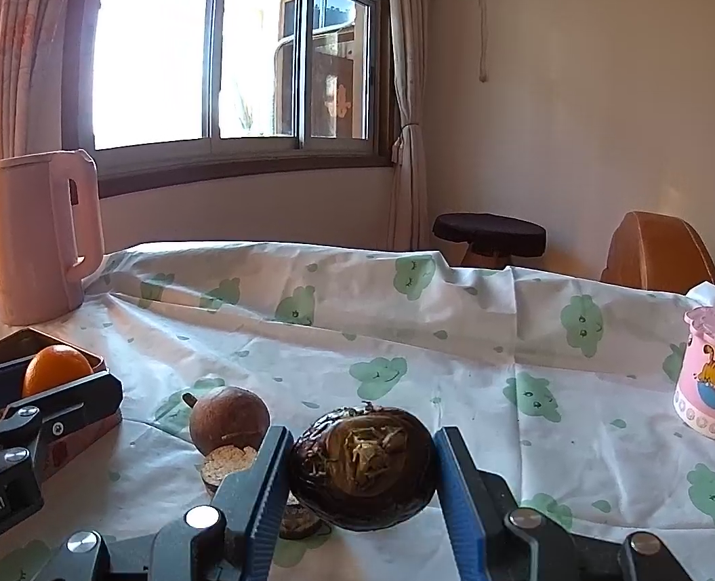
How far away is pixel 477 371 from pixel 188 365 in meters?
0.245

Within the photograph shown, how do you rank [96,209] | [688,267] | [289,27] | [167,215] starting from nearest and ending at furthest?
[96,209] → [688,267] → [167,215] → [289,27]

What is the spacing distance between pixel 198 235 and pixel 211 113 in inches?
18.93

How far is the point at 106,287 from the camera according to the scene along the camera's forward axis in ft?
1.627

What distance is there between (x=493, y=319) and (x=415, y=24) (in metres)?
2.296

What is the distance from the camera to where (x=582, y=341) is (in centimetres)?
34.3

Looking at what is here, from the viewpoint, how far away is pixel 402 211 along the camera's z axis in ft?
7.838

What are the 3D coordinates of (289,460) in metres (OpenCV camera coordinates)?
(-0.019, 0.046, 0.106)

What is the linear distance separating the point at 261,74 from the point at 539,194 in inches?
64.19

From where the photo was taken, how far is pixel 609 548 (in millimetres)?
61

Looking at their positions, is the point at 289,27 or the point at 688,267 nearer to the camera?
the point at 688,267

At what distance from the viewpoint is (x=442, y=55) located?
2.305 metres

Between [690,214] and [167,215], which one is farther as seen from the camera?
[690,214]

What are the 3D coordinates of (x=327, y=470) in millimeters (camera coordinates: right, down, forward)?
(-8, 46, 99)

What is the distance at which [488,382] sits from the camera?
0.316 metres

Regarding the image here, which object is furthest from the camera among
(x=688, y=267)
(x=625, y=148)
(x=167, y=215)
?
(x=625, y=148)

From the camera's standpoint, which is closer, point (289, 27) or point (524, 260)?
point (289, 27)

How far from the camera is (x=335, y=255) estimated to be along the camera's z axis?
45.4cm

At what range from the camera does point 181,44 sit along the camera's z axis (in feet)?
4.196

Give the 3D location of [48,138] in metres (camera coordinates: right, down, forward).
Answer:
(-0.877, -0.460, 0.891)

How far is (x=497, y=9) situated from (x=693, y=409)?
2.631m

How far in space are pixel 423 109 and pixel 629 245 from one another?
164.6 cm

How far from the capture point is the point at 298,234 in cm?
188.9
